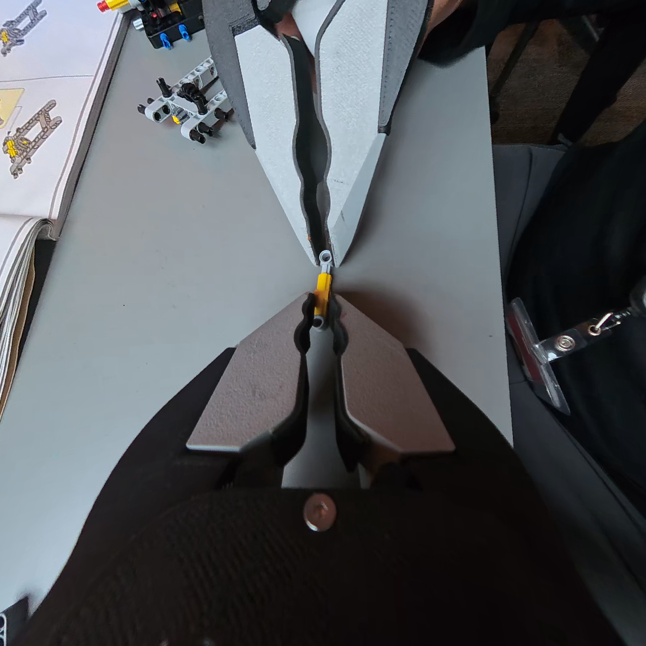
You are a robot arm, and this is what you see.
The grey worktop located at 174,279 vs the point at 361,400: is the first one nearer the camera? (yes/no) no
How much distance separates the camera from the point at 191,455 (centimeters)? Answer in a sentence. The camera sees the point at 191,455 at a depth of 6.3 centimetres.
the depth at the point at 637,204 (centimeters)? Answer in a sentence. From the lens, the point at 637,204 is about 15.9 centimetres away.
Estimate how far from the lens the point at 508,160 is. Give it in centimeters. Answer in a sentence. The depth of the point at 508,160 is 27.6 centimetres.
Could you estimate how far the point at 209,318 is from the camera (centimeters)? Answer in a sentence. From the viewpoint of this photo, the point at 209,318 is 15.9 centimetres away.
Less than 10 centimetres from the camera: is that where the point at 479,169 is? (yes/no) no
